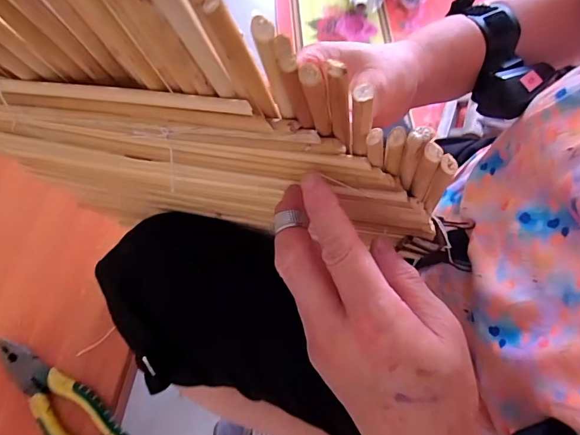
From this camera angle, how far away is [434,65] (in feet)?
0.923

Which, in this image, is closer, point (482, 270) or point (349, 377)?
point (349, 377)

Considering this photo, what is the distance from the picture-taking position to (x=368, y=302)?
0.182 m

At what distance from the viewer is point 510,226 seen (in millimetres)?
293

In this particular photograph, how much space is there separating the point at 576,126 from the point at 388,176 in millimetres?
131

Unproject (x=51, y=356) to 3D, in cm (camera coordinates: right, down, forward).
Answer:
(-26.6, 15.4, 47.3)

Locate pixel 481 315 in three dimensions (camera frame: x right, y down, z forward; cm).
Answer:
(13.9, 7.0, 29.2)

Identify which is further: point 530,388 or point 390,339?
point 530,388

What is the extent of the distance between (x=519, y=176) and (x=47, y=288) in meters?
0.524

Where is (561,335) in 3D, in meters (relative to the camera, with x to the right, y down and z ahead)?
(0.154, 0.066, 0.228)

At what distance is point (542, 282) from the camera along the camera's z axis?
0.258 m

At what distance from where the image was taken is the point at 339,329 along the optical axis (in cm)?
19.2

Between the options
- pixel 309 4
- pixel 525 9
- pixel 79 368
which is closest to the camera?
pixel 525 9

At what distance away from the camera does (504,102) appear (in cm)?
30.1

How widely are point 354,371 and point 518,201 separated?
19.5 cm

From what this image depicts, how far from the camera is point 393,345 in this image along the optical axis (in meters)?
0.178

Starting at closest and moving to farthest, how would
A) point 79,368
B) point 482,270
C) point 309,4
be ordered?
point 482,270
point 79,368
point 309,4

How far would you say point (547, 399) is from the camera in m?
0.224

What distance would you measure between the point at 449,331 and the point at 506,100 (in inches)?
7.82

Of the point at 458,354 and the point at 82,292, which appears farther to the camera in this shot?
the point at 82,292

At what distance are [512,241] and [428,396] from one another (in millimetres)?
158

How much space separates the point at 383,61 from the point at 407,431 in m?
0.211

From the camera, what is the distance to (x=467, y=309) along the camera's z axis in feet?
1.055
